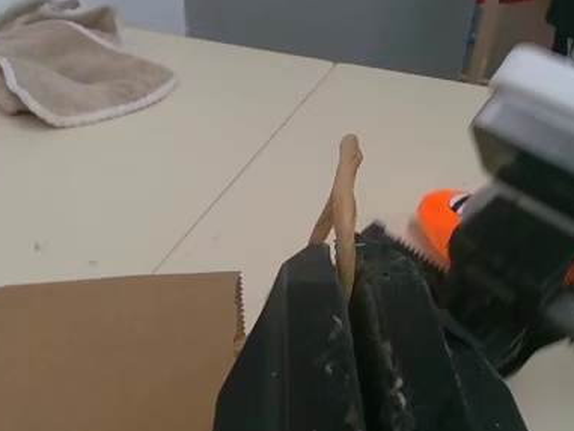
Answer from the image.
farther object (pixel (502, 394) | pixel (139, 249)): Pixel (139, 249)
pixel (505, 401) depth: 6.2 cm
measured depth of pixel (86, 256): 42.8 cm
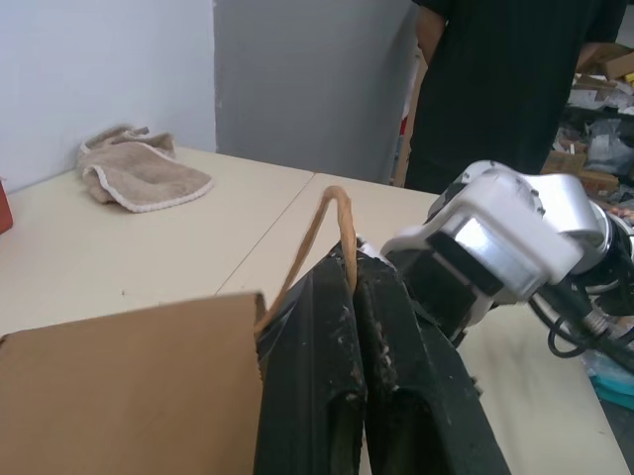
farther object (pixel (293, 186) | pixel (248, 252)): Pixel (293, 186)
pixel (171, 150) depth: 80.3 cm
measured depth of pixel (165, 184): 64.8 cm
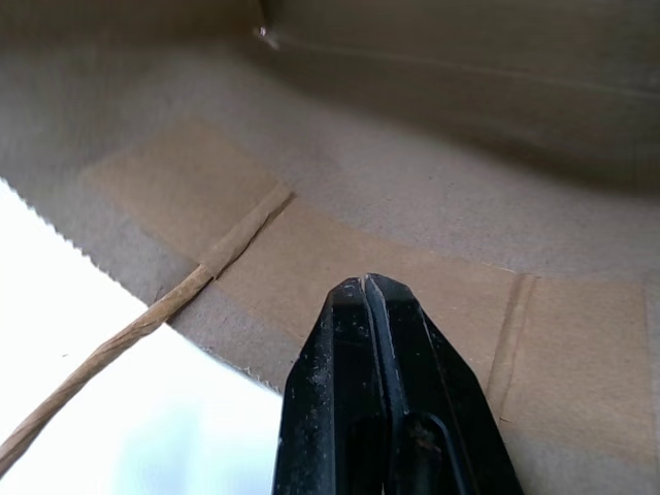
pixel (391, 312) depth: 7.4 cm
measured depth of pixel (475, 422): 5.8 cm
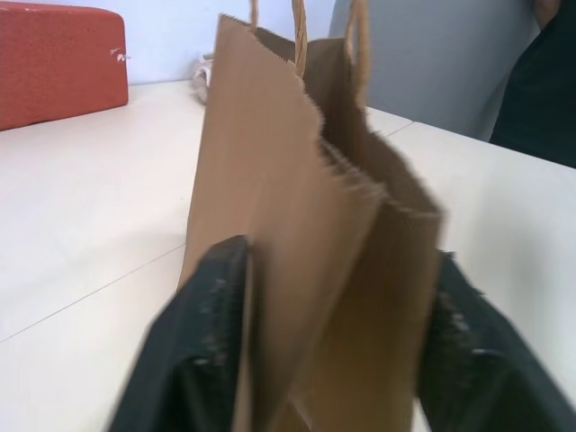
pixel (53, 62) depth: 41.1 cm
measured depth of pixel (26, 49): 38.2 cm
